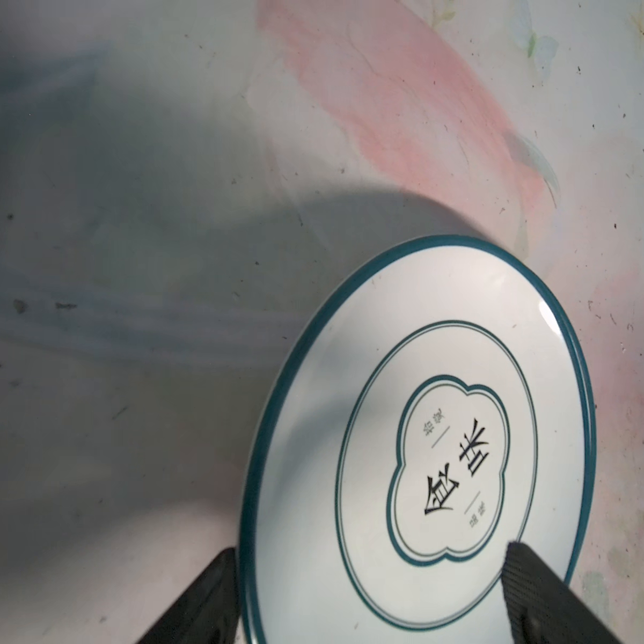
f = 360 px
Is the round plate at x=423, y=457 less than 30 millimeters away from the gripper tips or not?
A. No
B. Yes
A
